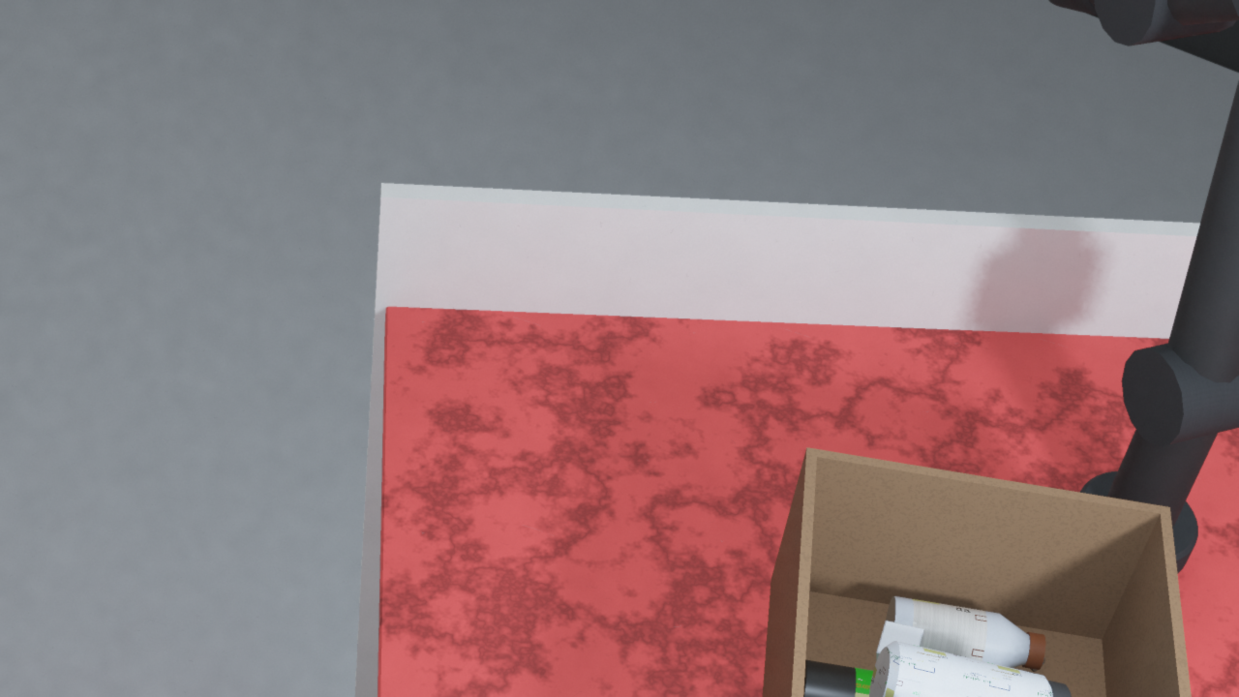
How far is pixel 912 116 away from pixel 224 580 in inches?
61.16

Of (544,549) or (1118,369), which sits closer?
(544,549)

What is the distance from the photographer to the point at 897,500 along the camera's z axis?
5.543ft

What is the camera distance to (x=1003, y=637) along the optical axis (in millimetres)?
1702

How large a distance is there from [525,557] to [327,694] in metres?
0.908

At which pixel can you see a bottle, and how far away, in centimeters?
(970,633), 170.0 centimeters

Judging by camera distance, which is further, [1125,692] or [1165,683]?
[1125,692]

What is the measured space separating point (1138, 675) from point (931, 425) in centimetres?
37.3

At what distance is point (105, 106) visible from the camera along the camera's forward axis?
11.044 ft

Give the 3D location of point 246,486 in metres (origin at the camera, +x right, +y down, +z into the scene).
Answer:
(-0.513, 0.190, 2.824)

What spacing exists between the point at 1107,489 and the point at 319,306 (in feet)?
5.022

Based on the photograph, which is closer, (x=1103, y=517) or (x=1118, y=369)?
(x=1103, y=517)

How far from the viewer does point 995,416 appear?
6.454 feet

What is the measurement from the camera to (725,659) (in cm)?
172.0

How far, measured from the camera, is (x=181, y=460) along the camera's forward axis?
2843mm

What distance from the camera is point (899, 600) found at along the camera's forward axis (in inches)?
67.53

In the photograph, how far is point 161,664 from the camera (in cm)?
259.7

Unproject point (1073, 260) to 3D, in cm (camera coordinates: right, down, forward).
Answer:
(44.1, -8.5, 199.3)
